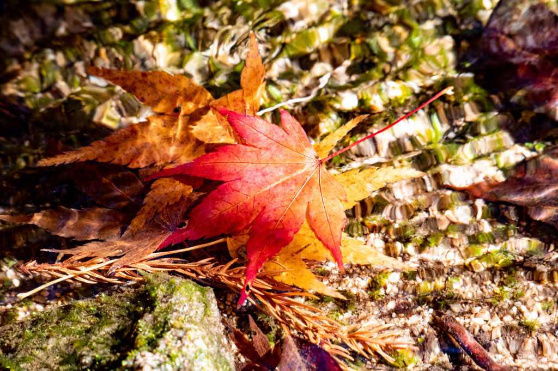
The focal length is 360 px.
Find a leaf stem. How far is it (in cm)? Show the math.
Pixel: (388, 126)
Edges: (321, 162), (452, 87)
Size in the image = √((452 − 321)² + (162 − 87)²) = 151 px
True size ≈ 4.5 cm
Distance from the camera = focal length × true size ÷ size in the image = 360 × 4.5 ÷ 151 = 10.7 cm
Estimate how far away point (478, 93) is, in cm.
11.3
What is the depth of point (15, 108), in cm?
9.2
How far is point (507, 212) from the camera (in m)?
0.119
